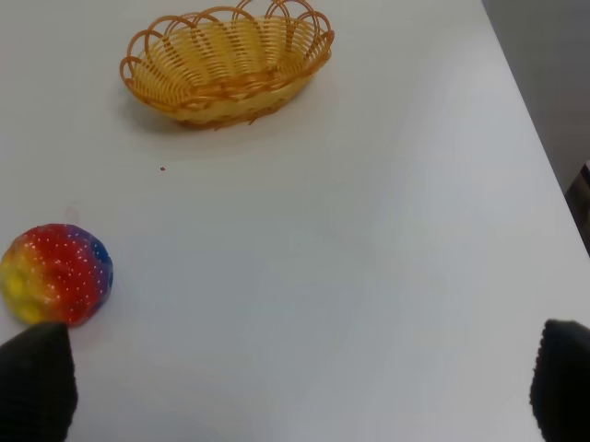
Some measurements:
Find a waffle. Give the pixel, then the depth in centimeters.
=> not visible
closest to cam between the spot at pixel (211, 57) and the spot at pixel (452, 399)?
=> spot at pixel (452, 399)
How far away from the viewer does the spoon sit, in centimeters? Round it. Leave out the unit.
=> no spoon in view
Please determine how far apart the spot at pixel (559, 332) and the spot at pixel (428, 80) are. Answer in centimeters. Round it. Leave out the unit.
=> 43
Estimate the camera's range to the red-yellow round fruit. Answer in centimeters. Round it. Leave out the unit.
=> 34
